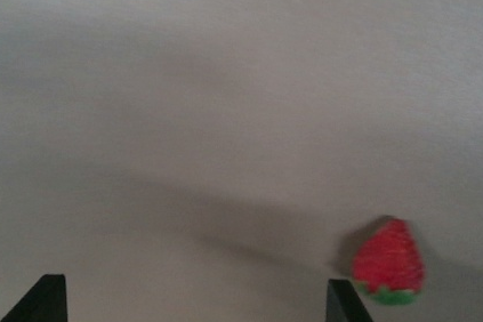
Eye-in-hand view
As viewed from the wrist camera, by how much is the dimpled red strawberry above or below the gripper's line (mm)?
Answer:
up by 3 millimetres
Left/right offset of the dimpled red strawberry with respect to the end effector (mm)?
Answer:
right by 82 millimetres
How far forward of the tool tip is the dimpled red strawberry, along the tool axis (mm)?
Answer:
around 31 millimetres
